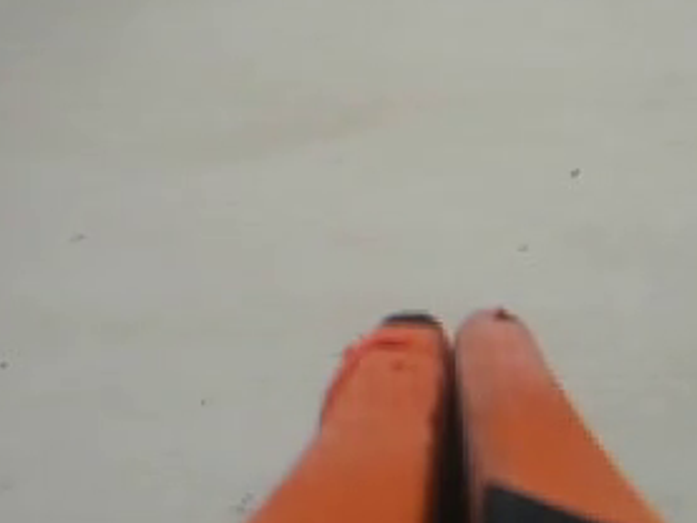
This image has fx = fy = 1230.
i need the depth for point [474, 94]
A. 53.5 centimeters B. 111.3 centimeters
A
Depth estimate for point [464, 453], please.
A. 6.9 centimeters B. 10.3 centimeters C. 15.4 centimeters D. 22.9 centimeters
B
Quick one: point [11, 1] nearer the lens than point [18, 501]?
A. Yes B. No
B
how far away is point [210, 275] from the camera in this shot
A. 43.5 centimeters B. 19.9 centimeters C. 9.1 centimeters D. 95.2 centimeters
A
What's the distance to point [663, 33] from the camera position?
A. 21.9 centimeters B. 58.1 centimeters C. 35.7 centimeters D. 94.6 centimeters
B
I need the actual distance from point [18, 501] to point [464, 453], not the on-screen one.
A. 18.7 centimeters B. 12.5 centimeters C. 27.9 centimeters D. 8.4 centimeters
C
Report the depth value at point [615, 152].
A. 49.6 centimeters B. 35.4 centimeters
A
How far does point [210, 275] sit from point [615, 152]?
A. 58.1 centimeters B. 31.8 centimeters C. 17.4 centimeters D. 9.5 centimeters
C
